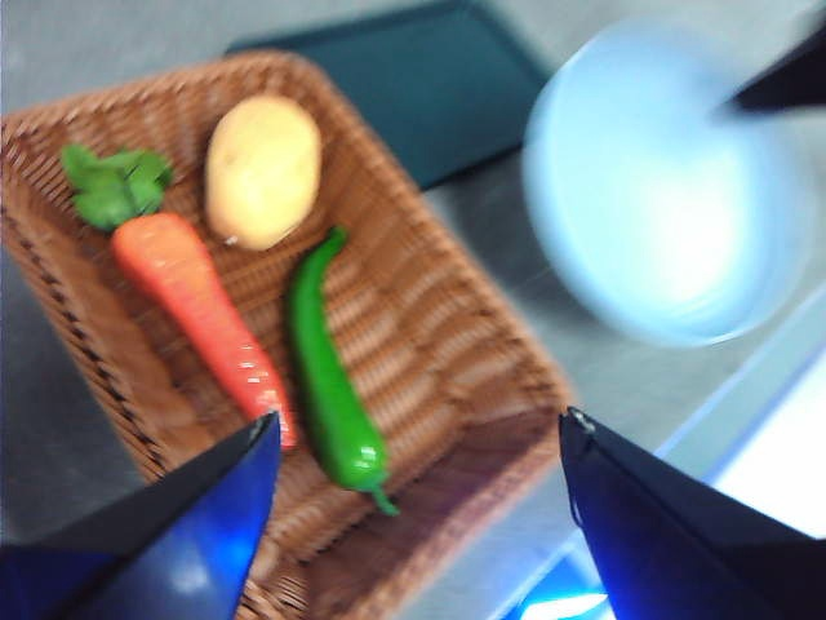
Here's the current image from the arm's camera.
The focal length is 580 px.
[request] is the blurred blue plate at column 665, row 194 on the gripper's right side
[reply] yes
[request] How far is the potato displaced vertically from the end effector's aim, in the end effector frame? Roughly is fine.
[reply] up by 3 cm
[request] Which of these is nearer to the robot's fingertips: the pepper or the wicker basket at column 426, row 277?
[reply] the pepper
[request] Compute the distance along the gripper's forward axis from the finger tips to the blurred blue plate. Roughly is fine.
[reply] 28 cm
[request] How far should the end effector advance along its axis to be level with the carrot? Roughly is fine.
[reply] 16 cm
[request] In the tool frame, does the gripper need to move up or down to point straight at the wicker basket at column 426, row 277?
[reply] down
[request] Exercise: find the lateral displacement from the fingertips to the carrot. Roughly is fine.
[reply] left by 11 cm
